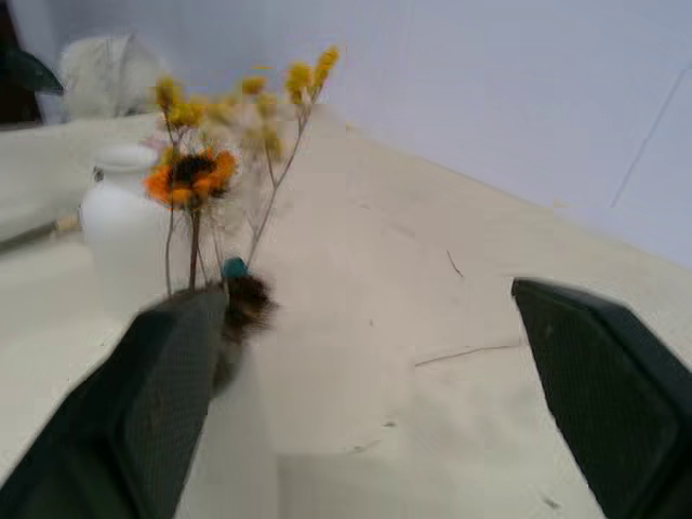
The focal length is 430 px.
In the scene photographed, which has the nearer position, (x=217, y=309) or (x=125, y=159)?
(x=217, y=309)

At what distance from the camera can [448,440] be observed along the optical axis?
308 mm

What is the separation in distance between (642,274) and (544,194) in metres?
0.180

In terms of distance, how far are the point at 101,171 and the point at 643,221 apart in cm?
64.0

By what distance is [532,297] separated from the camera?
95 mm

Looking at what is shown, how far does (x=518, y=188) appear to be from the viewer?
0.678m

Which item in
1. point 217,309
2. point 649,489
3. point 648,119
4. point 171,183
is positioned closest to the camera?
point 649,489

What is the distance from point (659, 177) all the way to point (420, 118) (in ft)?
1.235

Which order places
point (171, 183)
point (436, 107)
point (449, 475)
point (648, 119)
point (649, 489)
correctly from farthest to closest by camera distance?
point (436, 107) > point (648, 119) > point (449, 475) > point (171, 183) > point (649, 489)

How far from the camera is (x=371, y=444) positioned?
0.300m

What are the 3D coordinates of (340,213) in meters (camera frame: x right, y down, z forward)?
(0.000, -0.061, 0.580)

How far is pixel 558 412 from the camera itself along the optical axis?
0.278ft

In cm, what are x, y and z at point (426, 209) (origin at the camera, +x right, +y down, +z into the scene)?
(12.6, -7.2, 62.4)

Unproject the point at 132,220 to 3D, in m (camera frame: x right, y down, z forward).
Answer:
(-0.149, -0.028, 0.306)

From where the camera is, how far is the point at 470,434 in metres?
0.313

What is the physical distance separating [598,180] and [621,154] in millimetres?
44

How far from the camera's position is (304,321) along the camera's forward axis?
0.392 m

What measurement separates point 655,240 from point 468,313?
1.106 ft

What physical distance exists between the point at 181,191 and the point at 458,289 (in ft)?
1.153

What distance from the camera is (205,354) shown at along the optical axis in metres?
0.088

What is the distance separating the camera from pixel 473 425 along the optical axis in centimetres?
32.0

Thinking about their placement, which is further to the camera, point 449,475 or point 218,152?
point 449,475

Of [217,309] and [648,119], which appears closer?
[217,309]
